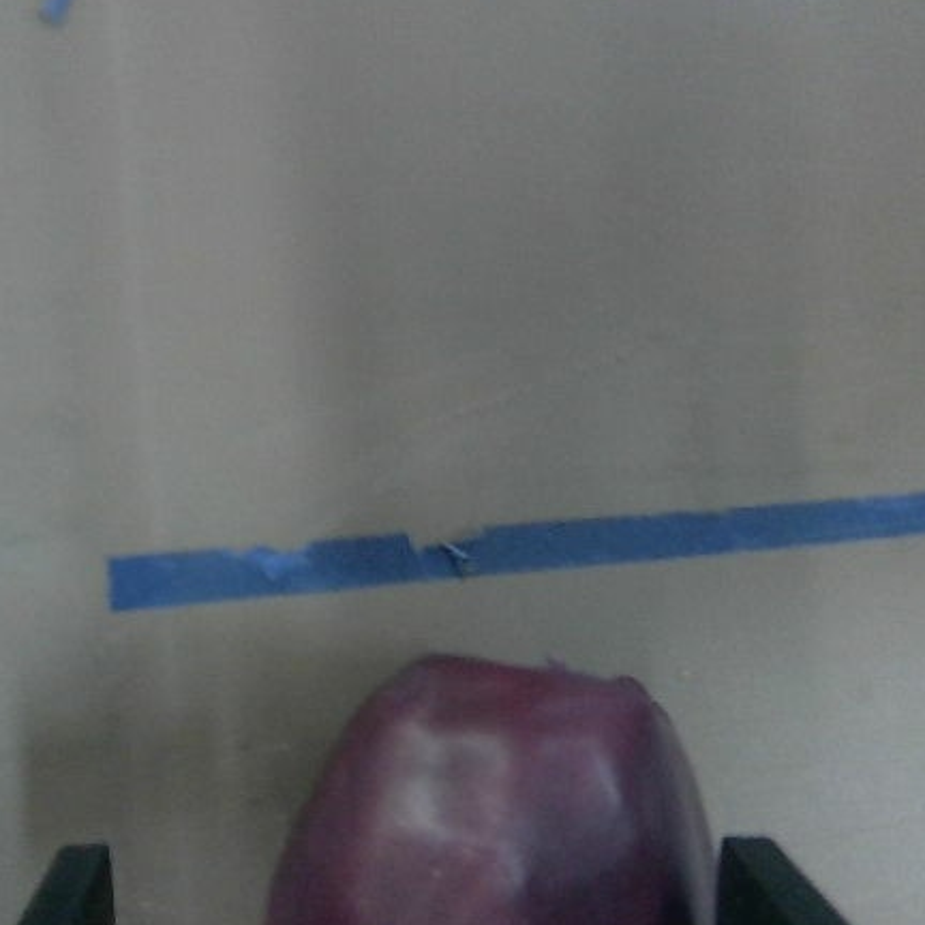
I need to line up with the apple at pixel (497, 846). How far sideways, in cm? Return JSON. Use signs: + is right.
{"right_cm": 1.4}

